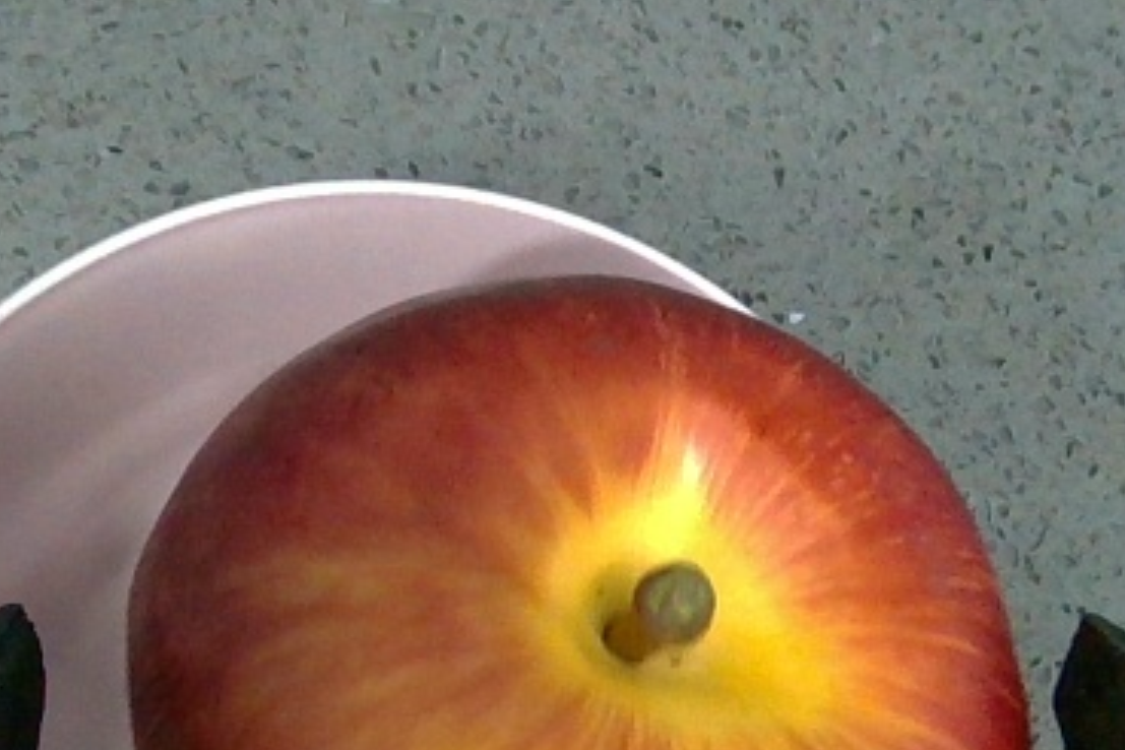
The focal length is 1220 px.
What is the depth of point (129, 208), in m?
0.175
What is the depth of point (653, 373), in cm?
9.3
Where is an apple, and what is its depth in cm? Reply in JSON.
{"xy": [580, 714], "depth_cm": 8.2}
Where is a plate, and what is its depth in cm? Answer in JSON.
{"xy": [16, 477], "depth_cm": 12.9}
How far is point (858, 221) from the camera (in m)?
0.192
